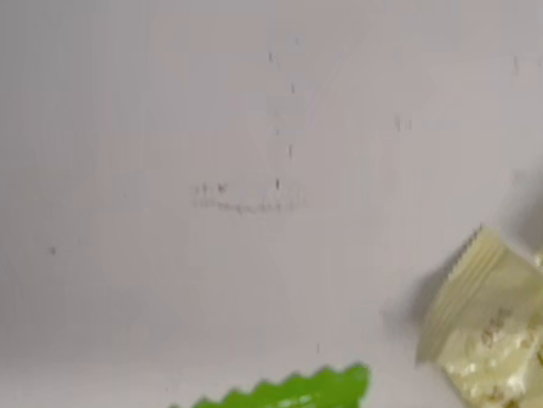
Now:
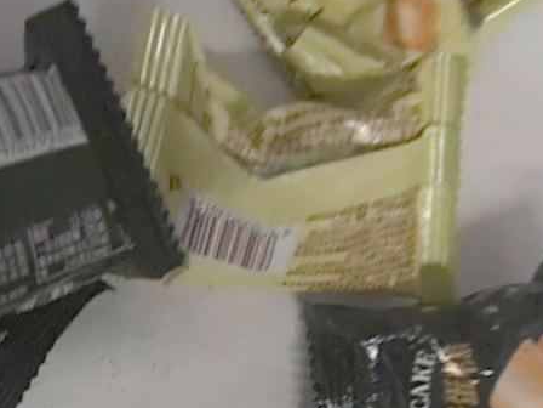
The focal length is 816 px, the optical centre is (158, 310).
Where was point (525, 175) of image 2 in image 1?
out of view
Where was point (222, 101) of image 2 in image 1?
out of view
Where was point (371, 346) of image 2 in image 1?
out of view
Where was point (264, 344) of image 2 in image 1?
out of view
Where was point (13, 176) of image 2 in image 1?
out of view
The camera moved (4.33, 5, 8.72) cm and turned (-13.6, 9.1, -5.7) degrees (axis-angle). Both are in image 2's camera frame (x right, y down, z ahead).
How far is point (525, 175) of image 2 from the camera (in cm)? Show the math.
Match in image 1: out of view, so can't triangulate
Depth by eye ≈ 23.0 cm
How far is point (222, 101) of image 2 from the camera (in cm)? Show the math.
Match in image 1: out of view, so can't triangulate
Depth by eye ≈ 18.5 cm
